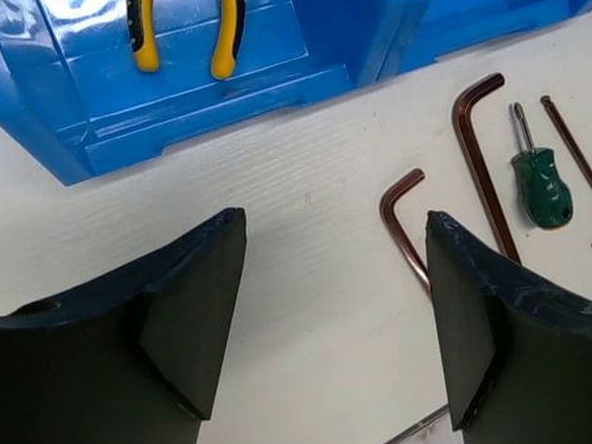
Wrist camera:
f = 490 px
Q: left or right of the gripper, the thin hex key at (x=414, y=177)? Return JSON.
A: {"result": "right"}
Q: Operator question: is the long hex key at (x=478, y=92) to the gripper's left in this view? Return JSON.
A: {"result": false}
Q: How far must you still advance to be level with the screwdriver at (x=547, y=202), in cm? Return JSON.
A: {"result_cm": 12.4}
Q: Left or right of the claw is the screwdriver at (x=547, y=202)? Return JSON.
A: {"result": "right"}
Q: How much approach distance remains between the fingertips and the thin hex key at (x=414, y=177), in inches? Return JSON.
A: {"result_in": 4.8}
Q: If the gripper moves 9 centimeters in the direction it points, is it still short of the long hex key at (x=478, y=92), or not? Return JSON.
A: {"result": true}
